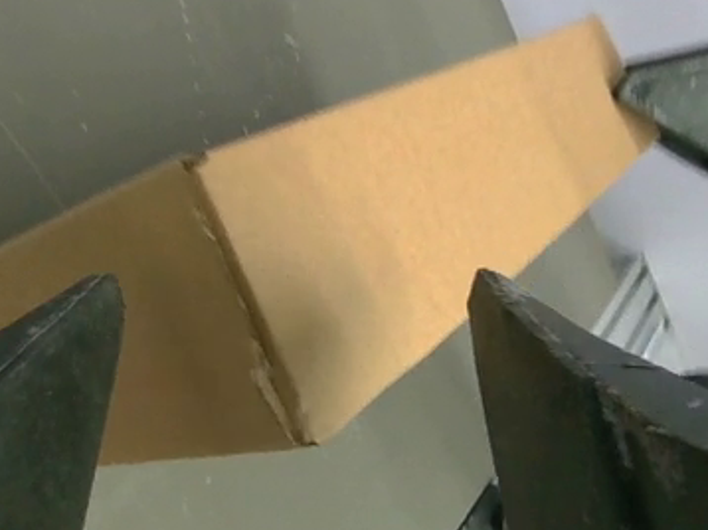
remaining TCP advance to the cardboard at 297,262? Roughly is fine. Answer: ~0.01 metres
